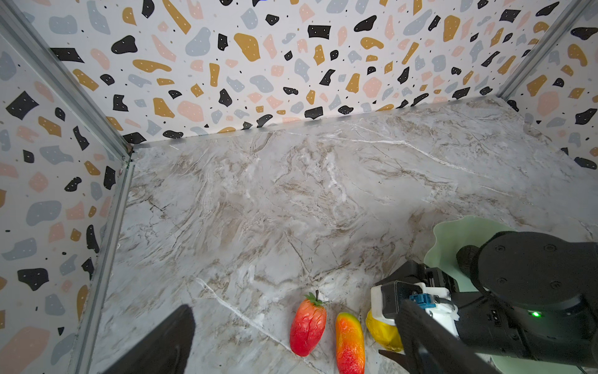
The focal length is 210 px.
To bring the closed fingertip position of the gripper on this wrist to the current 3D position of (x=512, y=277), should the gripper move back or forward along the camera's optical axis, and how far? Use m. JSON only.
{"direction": "forward", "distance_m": 0.064}

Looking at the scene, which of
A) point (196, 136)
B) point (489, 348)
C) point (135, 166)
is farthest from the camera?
point (196, 136)

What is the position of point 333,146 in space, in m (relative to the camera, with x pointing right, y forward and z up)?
(0.102, 0.553, 0.122)

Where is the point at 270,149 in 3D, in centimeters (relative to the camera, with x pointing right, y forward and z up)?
(-6.4, 54.5, 11.4)

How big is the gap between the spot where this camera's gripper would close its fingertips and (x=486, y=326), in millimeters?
230

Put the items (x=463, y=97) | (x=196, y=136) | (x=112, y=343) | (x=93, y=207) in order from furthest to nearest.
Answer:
1. (x=463, y=97)
2. (x=196, y=136)
3. (x=93, y=207)
4. (x=112, y=343)

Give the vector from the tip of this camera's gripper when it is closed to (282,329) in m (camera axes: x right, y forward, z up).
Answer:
(-0.020, 0.247, -0.152)

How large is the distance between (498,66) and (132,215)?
1067 millimetres

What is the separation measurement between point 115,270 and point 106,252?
0.071m

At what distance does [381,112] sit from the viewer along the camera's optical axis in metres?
0.637

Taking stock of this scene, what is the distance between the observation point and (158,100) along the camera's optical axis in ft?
1.605

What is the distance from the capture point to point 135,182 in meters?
0.483

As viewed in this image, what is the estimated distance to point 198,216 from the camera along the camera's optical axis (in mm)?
442

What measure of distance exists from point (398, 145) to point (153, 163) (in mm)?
630

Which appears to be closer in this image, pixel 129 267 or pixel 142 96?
pixel 129 267

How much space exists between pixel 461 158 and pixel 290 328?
565 mm

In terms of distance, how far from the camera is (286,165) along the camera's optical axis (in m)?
0.518

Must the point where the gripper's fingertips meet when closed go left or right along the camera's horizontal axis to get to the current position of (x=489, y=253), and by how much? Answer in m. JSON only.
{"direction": "right", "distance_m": 0.165}

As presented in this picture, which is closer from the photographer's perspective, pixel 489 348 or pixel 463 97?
pixel 489 348

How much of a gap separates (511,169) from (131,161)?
95.9 centimetres

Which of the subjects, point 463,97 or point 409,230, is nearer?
point 409,230

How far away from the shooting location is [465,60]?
23.48 inches

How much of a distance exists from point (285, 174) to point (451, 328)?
38.6 centimetres

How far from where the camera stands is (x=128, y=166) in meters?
0.521

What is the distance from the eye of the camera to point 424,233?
0.431 metres

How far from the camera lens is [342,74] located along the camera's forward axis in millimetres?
548

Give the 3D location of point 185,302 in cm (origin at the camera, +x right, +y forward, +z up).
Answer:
(-18.8, 35.8, -17.0)
